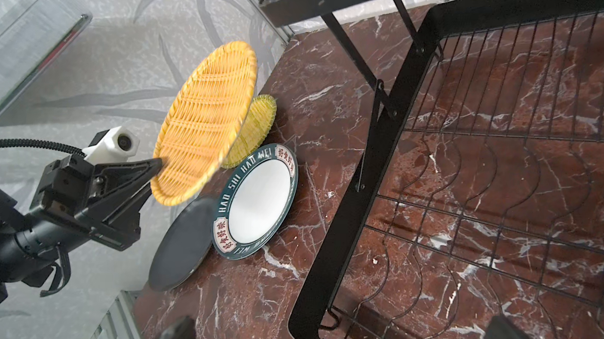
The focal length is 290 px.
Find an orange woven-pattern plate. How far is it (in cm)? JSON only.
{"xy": [208, 110], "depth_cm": 33.1}
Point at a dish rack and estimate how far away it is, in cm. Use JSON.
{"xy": [552, 192], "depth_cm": 27.2}
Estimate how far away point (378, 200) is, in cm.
37.8
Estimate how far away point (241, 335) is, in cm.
40.3
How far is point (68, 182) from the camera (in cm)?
30.7
